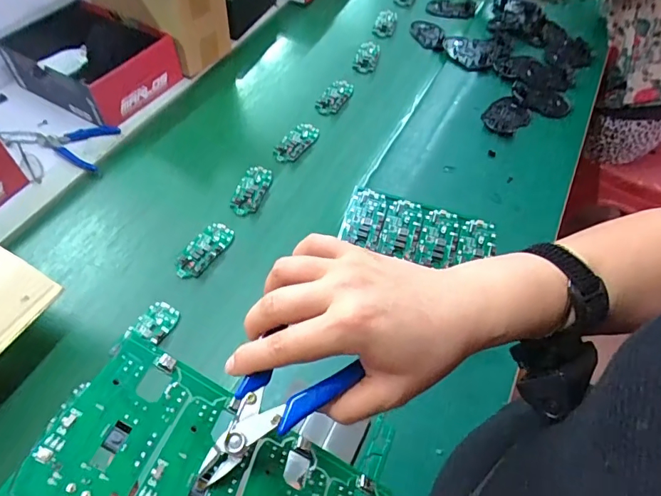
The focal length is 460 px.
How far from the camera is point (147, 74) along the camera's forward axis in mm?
802

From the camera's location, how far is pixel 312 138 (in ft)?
2.618

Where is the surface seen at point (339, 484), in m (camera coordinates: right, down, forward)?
(0.005, 0.143, 0.281)

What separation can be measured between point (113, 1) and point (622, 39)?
99.9 cm

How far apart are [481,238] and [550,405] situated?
0.323 m

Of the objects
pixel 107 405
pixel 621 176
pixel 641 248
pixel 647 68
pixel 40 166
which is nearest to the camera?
pixel 107 405

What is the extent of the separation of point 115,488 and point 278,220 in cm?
54.0

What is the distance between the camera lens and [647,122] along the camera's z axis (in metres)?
1.036

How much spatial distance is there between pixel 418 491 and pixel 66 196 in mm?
640

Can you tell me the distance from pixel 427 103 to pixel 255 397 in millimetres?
741

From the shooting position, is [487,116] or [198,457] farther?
[487,116]

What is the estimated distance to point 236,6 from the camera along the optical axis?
3.450 feet

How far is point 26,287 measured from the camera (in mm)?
525

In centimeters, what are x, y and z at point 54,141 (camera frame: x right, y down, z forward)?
(-43.7, -16.8, 73.4)

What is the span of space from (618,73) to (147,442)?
116.8 cm

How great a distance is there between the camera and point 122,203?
2.358 ft

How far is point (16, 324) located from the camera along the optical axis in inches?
20.23

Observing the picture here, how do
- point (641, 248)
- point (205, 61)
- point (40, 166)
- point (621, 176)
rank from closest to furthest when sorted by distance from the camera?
point (641, 248) < point (40, 166) < point (205, 61) < point (621, 176)

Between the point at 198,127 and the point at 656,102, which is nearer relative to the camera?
the point at 198,127

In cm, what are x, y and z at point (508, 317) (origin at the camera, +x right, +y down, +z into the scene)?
(10.0, 3.9, 26.2)

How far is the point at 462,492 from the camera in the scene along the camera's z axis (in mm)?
355

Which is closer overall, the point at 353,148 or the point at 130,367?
the point at 130,367

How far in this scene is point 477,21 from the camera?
1.044m
